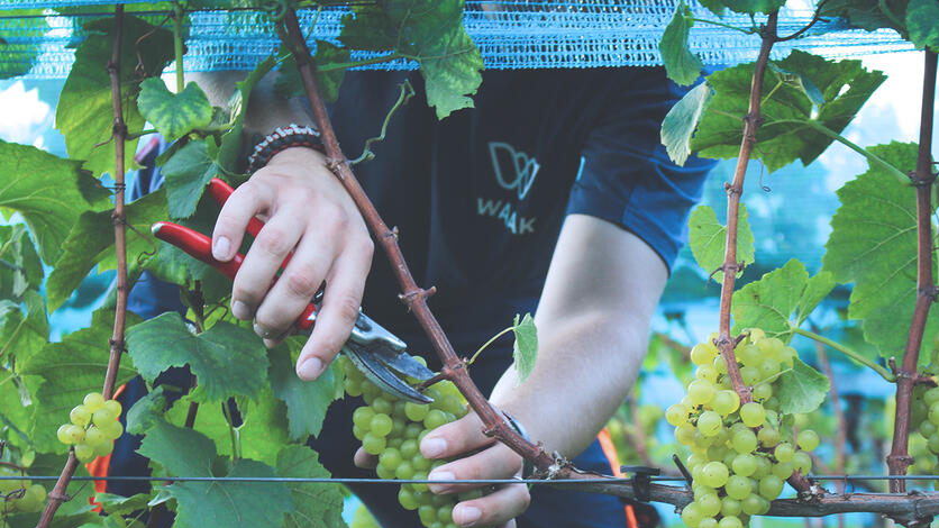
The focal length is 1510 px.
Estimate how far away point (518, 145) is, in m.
1.480
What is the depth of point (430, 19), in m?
0.999
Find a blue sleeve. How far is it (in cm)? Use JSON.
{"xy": [638, 167], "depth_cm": 139.2}
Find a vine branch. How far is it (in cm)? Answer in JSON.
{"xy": [403, 272], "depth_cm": 96.4}
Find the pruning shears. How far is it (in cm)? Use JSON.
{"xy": [363, 335], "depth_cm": 96.7}
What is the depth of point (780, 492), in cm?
92.0
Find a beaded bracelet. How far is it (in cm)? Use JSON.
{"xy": [282, 144], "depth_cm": 101.3}
